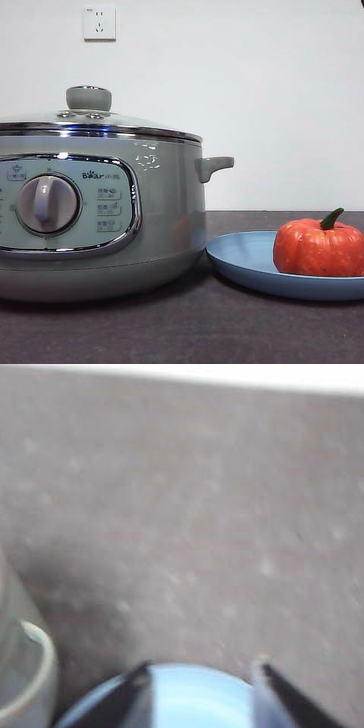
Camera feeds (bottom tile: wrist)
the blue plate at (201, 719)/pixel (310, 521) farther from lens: pixel (310, 521)
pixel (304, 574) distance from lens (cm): 49.0
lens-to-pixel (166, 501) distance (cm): 58.6
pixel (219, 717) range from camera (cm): 38.9
